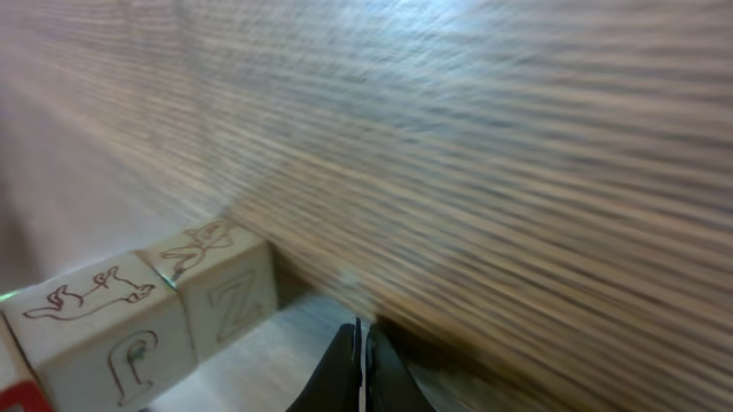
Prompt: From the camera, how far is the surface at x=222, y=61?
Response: 100 millimeters

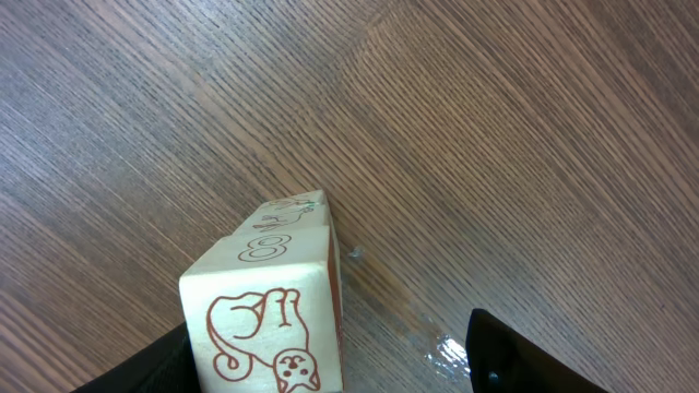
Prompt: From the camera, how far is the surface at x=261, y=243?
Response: 90 millimeters

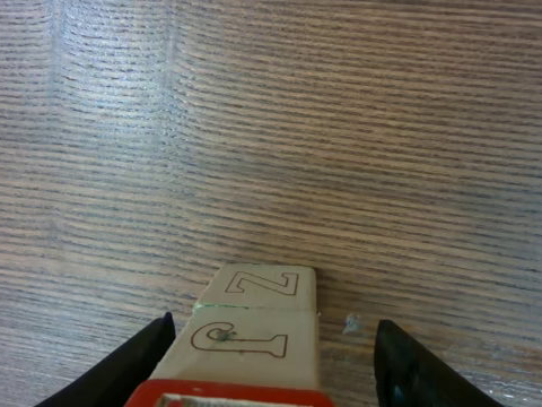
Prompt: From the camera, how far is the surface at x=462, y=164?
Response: 107 millimeters

